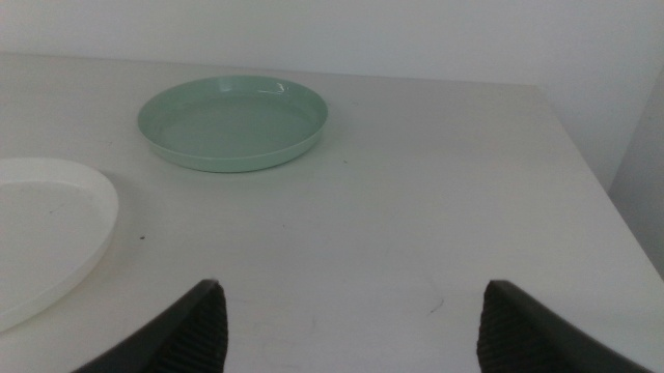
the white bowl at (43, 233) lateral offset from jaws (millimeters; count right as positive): -214
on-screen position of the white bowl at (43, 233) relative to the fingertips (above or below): above
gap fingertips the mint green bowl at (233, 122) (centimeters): 39.5
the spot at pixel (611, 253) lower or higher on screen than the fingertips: higher
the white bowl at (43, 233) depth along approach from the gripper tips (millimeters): 204
